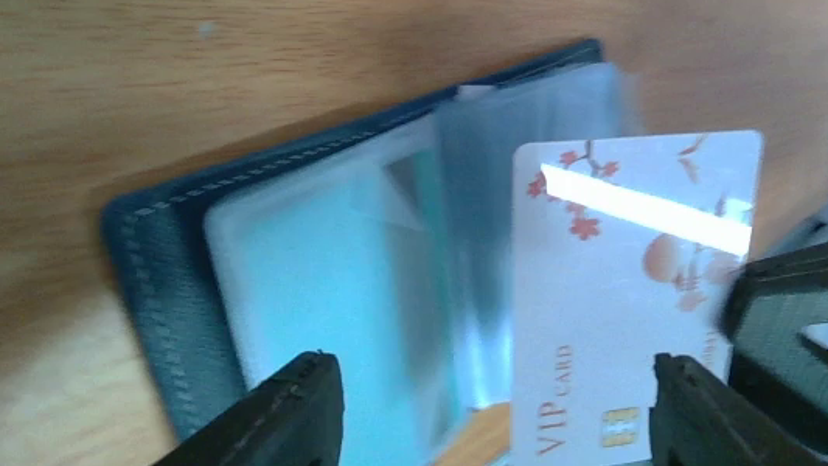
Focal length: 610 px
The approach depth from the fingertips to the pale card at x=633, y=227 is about 39 millimetres.
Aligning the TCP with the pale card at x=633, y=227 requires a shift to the right.
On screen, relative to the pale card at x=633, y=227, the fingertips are lower.
